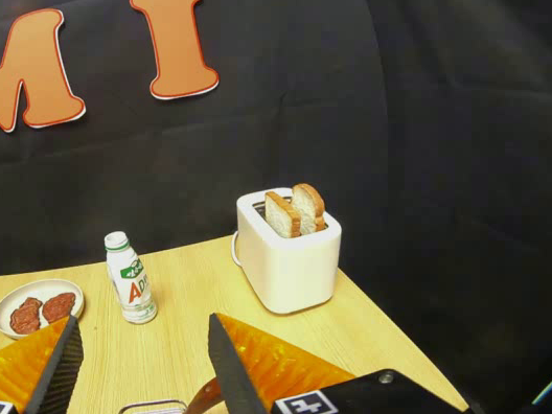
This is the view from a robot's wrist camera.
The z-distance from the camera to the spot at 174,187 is 0.772 m.
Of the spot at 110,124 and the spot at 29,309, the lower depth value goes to the spot at 29,309.
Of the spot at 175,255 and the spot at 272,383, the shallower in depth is the spot at 272,383.
